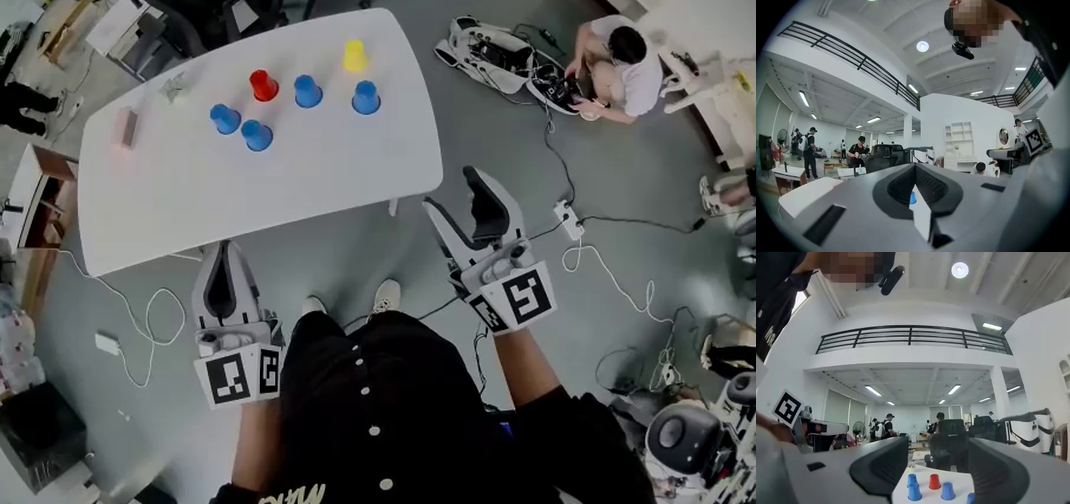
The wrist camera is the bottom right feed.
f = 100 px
[request] How far does pixel x=1010, y=389 sit from the red cup at x=934, y=482?
[reply] 532cm
[request] How far does pixel x=970, y=323 sit from pixel x=1009, y=303?
[reply] 304cm
[request] How far does pixel x=945, y=323 sit from pixel x=966, y=386?
[reply] 267cm
